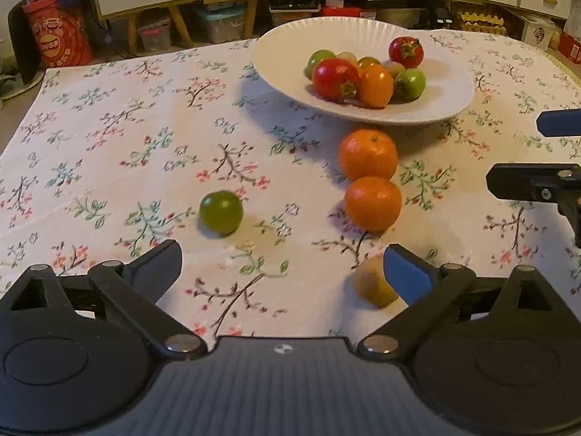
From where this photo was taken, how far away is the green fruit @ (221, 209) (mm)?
Approximately 202 mm.
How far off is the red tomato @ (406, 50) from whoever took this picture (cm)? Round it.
Estimated at 30 cm.
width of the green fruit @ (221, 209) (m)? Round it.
0.03 m, roughly.
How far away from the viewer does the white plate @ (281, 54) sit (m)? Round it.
Around 0.32 m.
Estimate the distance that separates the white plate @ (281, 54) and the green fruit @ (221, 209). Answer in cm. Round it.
Best guess: 18 cm.
